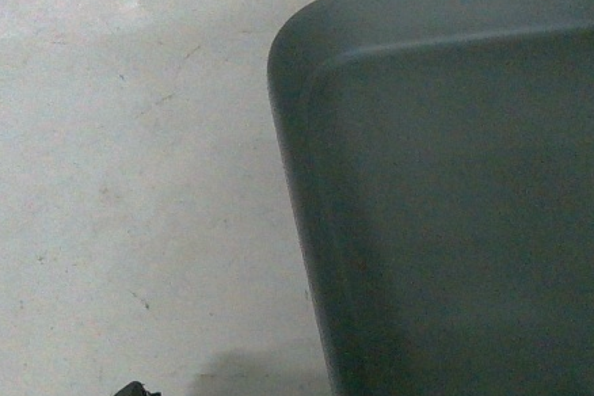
The tray at pixel x=532, y=206 lies to the gripper's right.
From where the picture was taken, the tray at pixel x=532, y=206 is about thirteen centimetres away.
